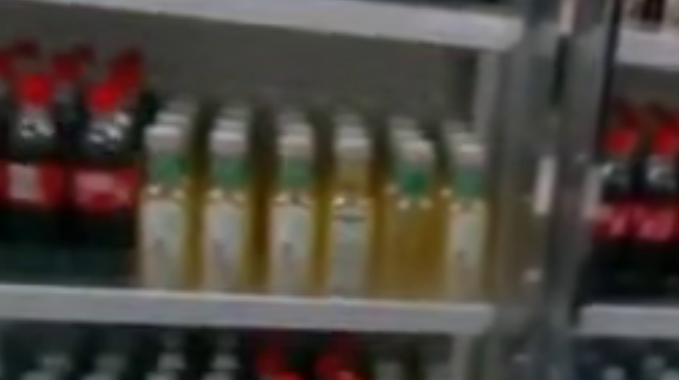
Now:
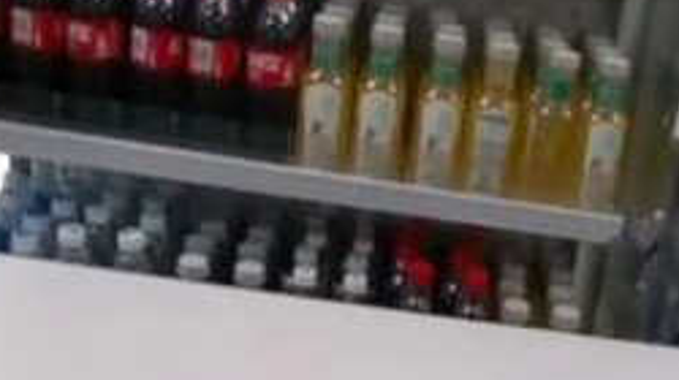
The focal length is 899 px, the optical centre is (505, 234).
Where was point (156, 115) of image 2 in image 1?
out of view
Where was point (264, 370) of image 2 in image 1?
out of view
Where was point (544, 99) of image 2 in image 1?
[401, 192]
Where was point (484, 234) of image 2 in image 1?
[352, 339]
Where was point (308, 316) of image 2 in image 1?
out of view
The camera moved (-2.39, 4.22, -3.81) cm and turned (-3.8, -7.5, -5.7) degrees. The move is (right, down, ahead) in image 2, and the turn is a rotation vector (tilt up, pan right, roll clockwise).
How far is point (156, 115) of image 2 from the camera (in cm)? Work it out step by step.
In image 1: out of view, so can't triangulate
Depth by eye ≈ 110.9 cm
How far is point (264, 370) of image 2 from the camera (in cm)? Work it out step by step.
In image 1: out of view, so can't triangulate
Depth by eye ≈ 53.4 cm
